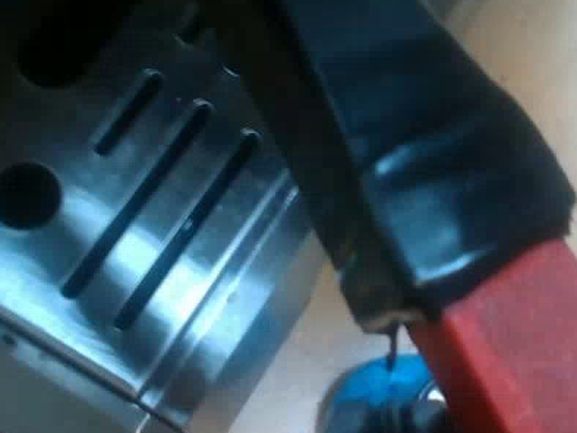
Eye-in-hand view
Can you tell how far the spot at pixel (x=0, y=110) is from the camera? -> about 9.8 inches
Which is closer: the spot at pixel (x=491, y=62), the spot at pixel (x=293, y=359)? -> the spot at pixel (x=293, y=359)
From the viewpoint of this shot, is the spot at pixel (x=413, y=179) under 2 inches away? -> no
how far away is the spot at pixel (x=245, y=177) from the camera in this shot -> about 9.8 inches
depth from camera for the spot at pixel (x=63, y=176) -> about 9.6 inches
